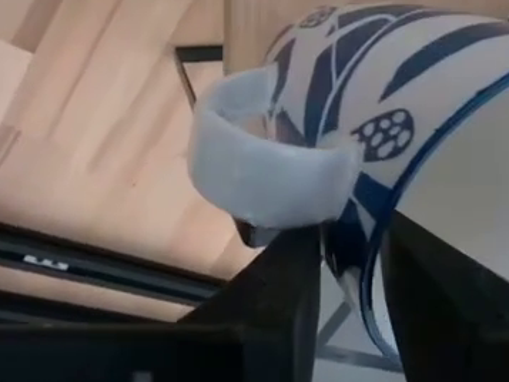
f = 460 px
What is the separation between the fingertips and the handle at column 264, row 167?
0.027 meters
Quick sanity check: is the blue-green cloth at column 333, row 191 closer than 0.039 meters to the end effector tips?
I can't tell, because I don't see any blue-green cloth.
